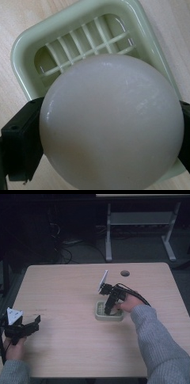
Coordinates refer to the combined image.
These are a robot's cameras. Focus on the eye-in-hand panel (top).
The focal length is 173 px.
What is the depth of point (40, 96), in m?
0.105
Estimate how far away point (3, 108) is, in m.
0.143
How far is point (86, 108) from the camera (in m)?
0.072
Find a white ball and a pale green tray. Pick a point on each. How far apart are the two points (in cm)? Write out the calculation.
White ball: pixel (112, 122), depth ≈ 7.2 cm
Pale green tray: pixel (24, 43), depth ≈ 10.2 cm
Offset across the image ≈ 6.3 cm
Depth offset = 10.2 − 7.2 = 3.0 cm
Straight-line distance = √(offset across the image² + depth offset²) = √(6.3² + 3.0²) = 7.0 cm
